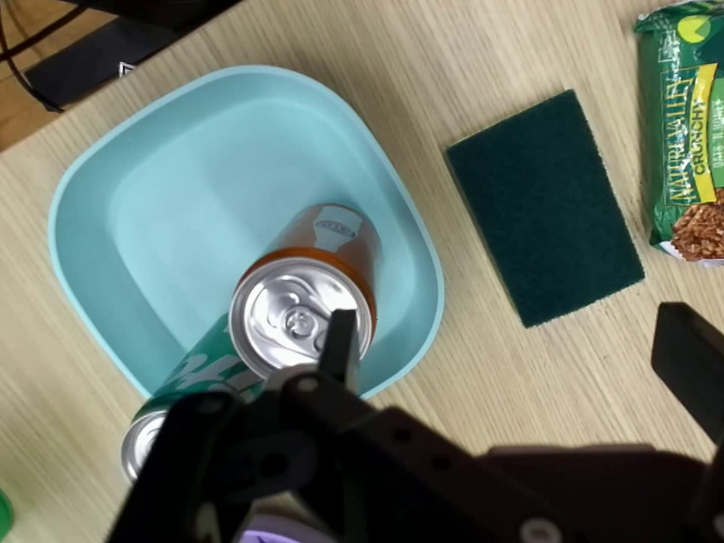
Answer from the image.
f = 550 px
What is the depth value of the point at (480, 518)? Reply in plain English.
From the viewpoint of this photo, the point at (480, 518) is 2.8in away.
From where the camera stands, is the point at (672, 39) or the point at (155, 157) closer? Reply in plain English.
Measured from the camera, the closer of the point at (672, 39) and the point at (155, 157) is the point at (672, 39).
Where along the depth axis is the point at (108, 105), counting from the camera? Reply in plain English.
Looking through the camera, the point at (108, 105) is about 11.9in away.
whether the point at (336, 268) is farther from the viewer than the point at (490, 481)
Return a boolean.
True
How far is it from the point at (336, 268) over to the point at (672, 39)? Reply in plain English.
The point at (336, 268) and the point at (672, 39) are 7.6in apart.
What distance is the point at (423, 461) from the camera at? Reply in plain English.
Along the camera's viewing axis, the point at (423, 461) is 3.2in out.
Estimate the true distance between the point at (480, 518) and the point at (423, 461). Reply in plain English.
The direct distance between the point at (480, 518) and the point at (423, 461) works out to 0.5in.
